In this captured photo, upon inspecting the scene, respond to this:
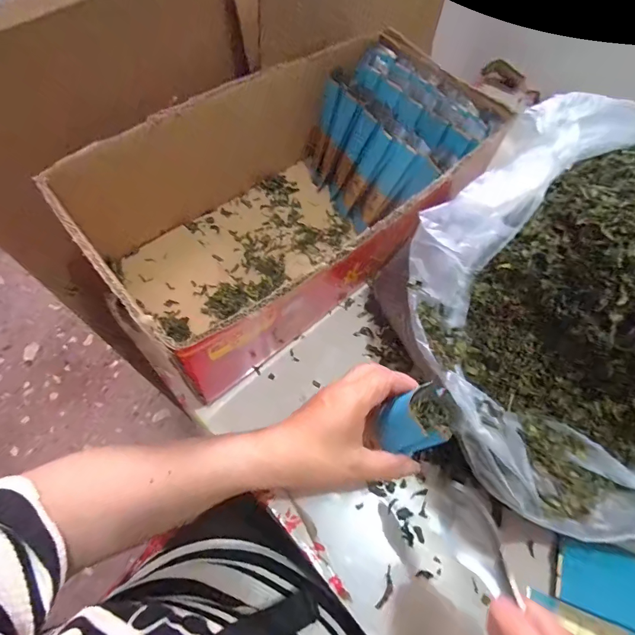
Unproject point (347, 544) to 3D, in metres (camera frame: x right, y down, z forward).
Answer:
(0.027, 0.201, 0.337)

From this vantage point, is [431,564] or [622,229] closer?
[622,229]

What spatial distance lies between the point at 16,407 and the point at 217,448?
1.020 meters

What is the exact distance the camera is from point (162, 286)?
0.438 metres

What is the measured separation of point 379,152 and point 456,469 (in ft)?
1.155

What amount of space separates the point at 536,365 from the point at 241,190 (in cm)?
42.0

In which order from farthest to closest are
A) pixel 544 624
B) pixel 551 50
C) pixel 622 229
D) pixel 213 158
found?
1. pixel 551 50
2. pixel 213 158
3. pixel 622 229
4. pixel 544 624

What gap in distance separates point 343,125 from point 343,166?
49mm

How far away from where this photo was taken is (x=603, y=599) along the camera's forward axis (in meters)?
0.305

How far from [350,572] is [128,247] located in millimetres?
413

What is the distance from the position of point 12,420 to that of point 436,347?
44.98 inches

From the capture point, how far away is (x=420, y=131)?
441 mm

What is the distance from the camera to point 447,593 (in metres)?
0.318

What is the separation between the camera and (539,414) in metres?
0.327

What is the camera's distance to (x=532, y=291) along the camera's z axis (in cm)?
32.2

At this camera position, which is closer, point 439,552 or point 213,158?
point 439,552

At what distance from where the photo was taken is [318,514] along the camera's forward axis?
34.6cm

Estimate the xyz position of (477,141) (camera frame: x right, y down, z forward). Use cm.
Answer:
(17.1, -18.8, 40.5)

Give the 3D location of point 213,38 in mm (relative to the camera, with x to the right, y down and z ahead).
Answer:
(-122, -327, 444)

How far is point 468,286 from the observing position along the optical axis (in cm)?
33.1

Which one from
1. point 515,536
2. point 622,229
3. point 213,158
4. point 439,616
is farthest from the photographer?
point 213,158

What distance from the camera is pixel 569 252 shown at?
29.7 cm

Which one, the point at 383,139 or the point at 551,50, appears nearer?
the point at 383,139
